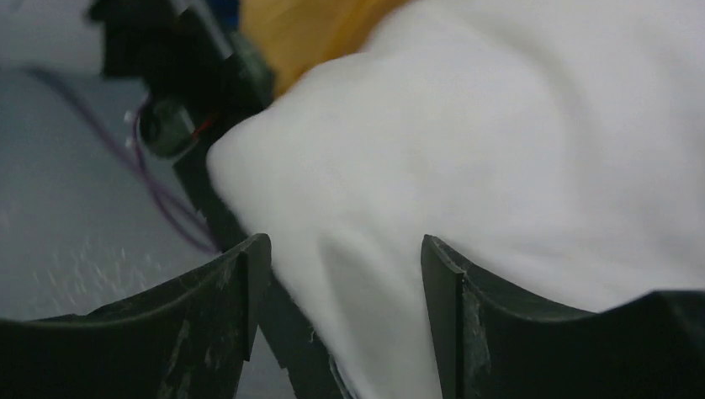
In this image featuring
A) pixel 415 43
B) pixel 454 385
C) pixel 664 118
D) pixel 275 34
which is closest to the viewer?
pixel 454 385

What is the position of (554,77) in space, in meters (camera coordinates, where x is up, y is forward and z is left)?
(0.062, 0.182, -0.103)

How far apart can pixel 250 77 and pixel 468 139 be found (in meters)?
0.303

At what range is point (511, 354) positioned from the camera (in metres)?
0.061

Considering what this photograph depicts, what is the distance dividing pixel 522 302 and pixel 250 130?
186 mm

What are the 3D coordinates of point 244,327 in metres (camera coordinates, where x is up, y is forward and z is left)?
(-0.040, 0.116, 0.034)

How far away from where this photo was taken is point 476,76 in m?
0.192

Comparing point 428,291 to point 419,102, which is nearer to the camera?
point 428,291

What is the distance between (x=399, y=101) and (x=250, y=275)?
0.411 ft

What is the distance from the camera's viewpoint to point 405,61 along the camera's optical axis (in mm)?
205

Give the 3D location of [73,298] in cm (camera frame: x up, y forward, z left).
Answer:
(-11.8, 43.8, 33.2)

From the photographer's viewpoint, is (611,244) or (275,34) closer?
(611,244)

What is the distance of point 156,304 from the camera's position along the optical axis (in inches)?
3.06

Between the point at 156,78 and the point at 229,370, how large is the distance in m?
0.292

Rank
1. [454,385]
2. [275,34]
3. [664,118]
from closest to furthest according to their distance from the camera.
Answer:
[454,385] → [664,118] → [275,34]

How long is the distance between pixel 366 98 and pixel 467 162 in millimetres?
67

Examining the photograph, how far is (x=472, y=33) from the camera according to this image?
0.663 ft

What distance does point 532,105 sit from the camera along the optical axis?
0.598 ft

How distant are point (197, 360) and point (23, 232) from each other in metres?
0.550

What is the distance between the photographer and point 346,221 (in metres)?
0.186

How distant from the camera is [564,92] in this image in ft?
0.588

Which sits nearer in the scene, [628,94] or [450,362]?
[450,362]

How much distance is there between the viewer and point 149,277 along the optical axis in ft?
1.353
